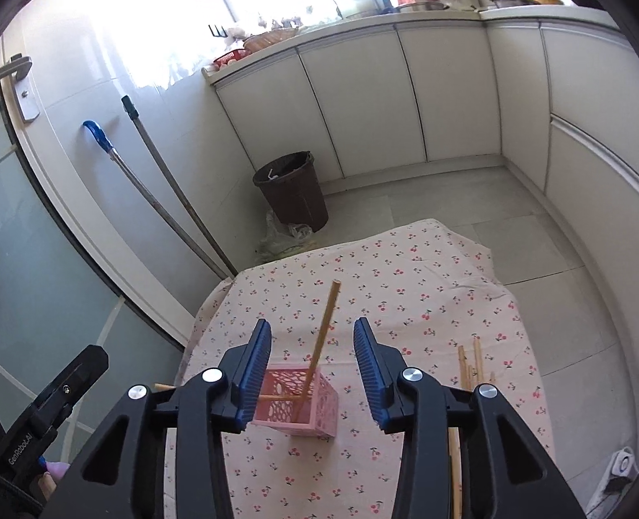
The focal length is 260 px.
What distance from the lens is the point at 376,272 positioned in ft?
1.535

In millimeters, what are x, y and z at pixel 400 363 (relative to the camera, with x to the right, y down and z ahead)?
(30, 38, 85)

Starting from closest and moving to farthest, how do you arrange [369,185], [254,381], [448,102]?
[254,381]
[448,102]
[369,185]

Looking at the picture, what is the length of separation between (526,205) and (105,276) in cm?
132.5

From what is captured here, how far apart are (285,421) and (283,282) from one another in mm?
295

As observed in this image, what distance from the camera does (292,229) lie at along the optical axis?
1010mm

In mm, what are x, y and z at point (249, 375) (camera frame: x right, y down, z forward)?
(-24, 40, 80)

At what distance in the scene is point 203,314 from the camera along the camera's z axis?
22.10 inches

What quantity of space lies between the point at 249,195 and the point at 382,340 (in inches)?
36.69

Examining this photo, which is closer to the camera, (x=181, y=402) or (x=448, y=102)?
(x=181, y=402)

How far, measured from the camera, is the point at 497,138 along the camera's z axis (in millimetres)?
892

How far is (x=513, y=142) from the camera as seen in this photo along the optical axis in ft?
2.584

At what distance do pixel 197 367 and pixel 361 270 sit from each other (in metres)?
0.378

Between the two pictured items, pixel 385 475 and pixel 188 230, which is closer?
pixel 385 475

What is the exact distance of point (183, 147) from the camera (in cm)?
72.3

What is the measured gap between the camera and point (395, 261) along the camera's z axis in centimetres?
47.0

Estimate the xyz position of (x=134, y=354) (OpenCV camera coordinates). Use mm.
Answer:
(-350, 179, 372)

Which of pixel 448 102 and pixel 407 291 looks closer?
pixel 407 291

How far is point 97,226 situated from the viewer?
33.2cm

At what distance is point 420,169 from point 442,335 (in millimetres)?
975

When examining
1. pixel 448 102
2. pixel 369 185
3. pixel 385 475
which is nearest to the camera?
pixel 385 475

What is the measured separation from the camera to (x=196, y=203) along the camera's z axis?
0.773m

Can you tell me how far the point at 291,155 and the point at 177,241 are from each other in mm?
635
